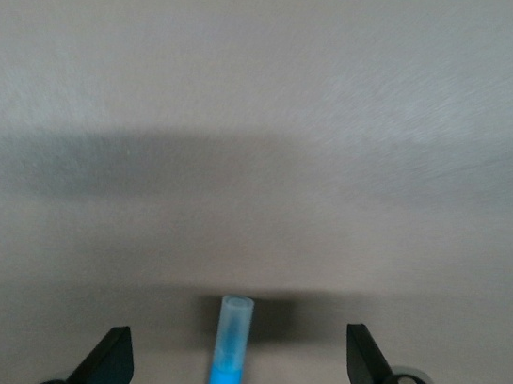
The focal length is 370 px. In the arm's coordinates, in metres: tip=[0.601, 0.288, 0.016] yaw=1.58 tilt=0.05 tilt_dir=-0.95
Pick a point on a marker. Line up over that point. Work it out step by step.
Marker: pixel (224, 372)
Spot straight below the gripper: (241, 321)
Gap right in the picture ≈ -0.008 m
Gap up in the picture ≈ -0.025 m
Picture right, in the arm's axes = (cos(yaw), sin(yaw)) = (cos(1.58), sin(1.58)) = (-0.009, 1.000)
Picture up, in the arm's axes = (-sin(yaw), cos(yaw)) = (-1.000, -0.009)
Move = gap right × picture right + gap up × picture up = -0.008 × (-0.009, 1.000) + (-0.025) × (-1.000, -0.009) = (0.025, -0.008) m
Goal = tip + move = (0.601, 0.288) + (0.025, -0.008) = (0.626, 0.280) m
Distance to move = √(0.025² + (-0.008)²) = 0.026 m
Lined up to begin with (within 0.02 m)? 0.026 ≥ 0.02, so no
